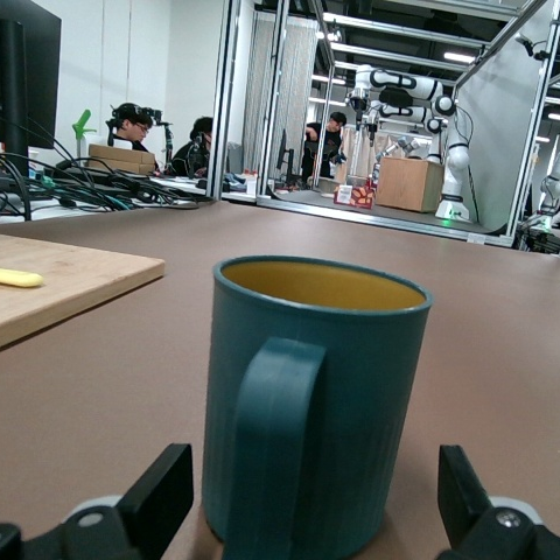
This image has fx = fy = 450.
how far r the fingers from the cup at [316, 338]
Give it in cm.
~5.8 cm

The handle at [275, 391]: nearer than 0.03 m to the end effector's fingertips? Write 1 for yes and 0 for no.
0

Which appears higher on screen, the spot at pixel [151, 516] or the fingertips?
the fingertips

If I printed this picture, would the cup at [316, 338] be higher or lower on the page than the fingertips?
higher

